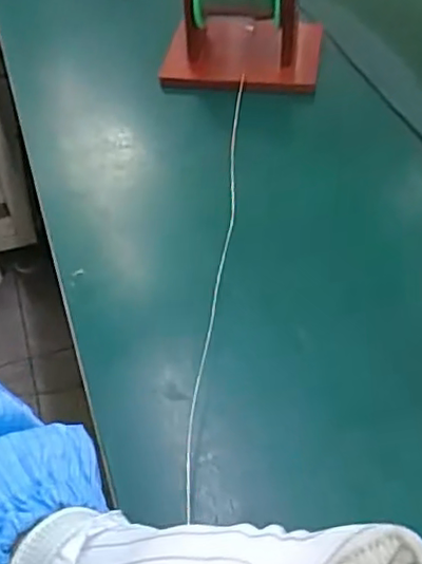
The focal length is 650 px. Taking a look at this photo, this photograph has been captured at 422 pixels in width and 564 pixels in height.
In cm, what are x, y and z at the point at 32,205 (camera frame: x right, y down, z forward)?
(-36.0, -15.4, 127.5)

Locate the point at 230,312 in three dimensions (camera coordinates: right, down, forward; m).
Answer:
(0.020, 0.032, 0.690)

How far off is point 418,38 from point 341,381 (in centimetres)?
37.1

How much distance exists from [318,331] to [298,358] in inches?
1.42

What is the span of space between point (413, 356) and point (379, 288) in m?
0.07

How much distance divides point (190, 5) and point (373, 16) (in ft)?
0.80

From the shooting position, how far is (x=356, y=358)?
66.5 cm

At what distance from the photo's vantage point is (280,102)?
58.2 cm

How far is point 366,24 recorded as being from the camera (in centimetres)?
69.3

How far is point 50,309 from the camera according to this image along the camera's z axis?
58.64 inches

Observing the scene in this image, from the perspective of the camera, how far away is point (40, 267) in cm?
143.4

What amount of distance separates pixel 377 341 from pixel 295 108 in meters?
0.24

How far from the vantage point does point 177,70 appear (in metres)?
0.59

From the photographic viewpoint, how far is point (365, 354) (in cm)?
65.7

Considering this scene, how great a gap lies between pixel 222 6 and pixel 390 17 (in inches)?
9.43

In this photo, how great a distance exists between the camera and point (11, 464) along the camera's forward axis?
9.60 inches

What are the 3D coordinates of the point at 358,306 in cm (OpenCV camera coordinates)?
(14.6, 2.4, 66.1)

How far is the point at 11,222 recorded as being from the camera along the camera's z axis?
1.30 metres
